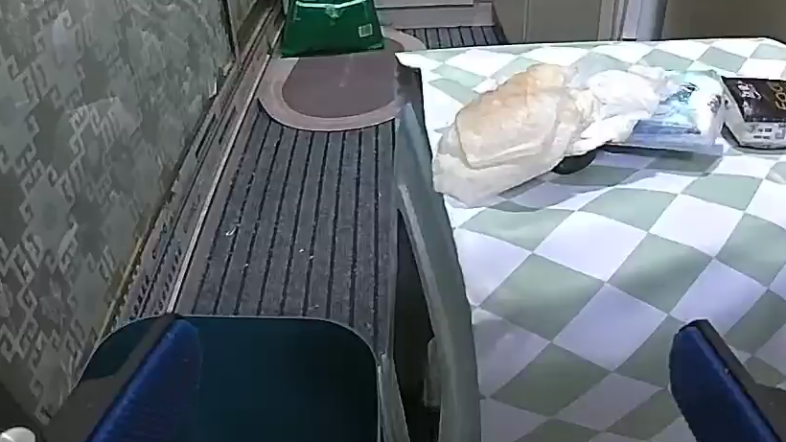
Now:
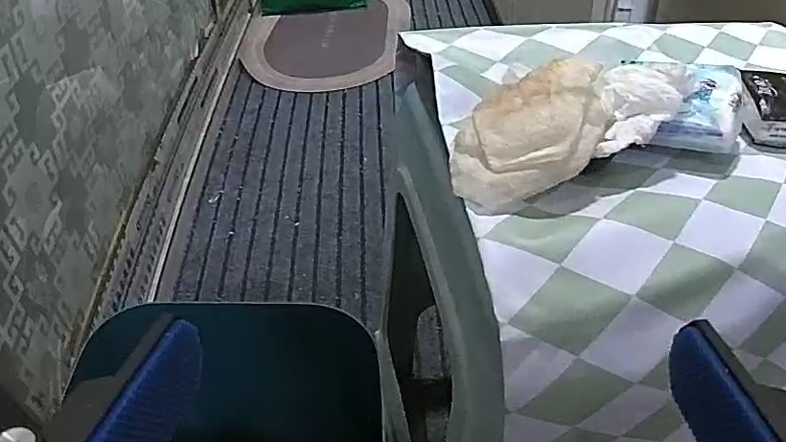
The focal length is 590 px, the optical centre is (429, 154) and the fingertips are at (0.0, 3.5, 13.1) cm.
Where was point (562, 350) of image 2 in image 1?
[534, 334]
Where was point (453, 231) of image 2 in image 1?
[437, 228]
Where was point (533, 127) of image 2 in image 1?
[509, 125]
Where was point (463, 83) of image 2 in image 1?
[451, 95]
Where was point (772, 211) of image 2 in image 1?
[751, 204]
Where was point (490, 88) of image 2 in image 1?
[474, 96]
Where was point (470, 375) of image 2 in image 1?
[456, 374]
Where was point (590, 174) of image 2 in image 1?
[569, 173]
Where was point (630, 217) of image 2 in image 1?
[606, 210]
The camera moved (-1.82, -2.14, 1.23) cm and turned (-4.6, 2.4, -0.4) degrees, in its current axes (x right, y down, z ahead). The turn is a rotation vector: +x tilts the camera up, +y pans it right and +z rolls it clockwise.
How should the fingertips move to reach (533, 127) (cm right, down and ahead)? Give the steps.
Same point in image 1: (509, 125)
Lens distortion: small
Without the rotation = (509, 125) rotated by (4.6, -2.4, 0.4) degrees = (485, 78)
Parallax in y = 78 − 127 = -49 px
Pixels from centre = 78 − 154 = -76 px
Depth = (focal length × move down − pixels from centre × move ahead) / parallax = (590 × (-2.14) − (-76) × 1.23) / (-49) = (-1262.6 − (-93.48)) / (-49) = -1169.12 / (-49) = 23.9 cm
Right of the camera = (x − centre x) × depth / focal length = (533 − 429) × 23.9 / 590 = 4.2 cm
Down from the camera = (y − centre y) × depth / focal length = (127 − 154) × 23.9 / 590 = -1.1 cm
Offset = (right, down, depth) − fingertips = (4.2, -1.1, 23.9) − (0.0, 3.5, 13.1) = (4.2, -4.6, 10.8) cm
Between the fingers? no
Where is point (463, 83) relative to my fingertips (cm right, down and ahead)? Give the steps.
Same point in image 1: (451, 95)
Lens distortion: small
Without the rotation = (451, 95) rotated by (4.6, -2.4, 0.4) degrees = (427, 47)
Parallax in x = 427 − 463 = -36 px
Pixels from centre = 427 − 429 = -2 px
Depth = (focal length × move right − pixels from centre × move ahead) / parallax = (590 × (-1.82) − (-2) × 1.23) / (-36) = (-1073.8 − (-2.46)) / (-36) = -1071.34 / (-36) = 29.8 cm
Right of the camera = (x − centre x) × depth / focal length = (463 − 429) × 29.8 / 590 = 1.7 cm
Down from the camera = (y − centre y) × depth / focal length = (83 − 154) × 29.8 / 590 = -3.6 cm
Offset = (right, down, depth) − fingertips = (1.7, -3.6, 29.8) − (0.0, 3.5, 13.1) = (1.7, -7.1, 16.7) cm
Between the fingers? no
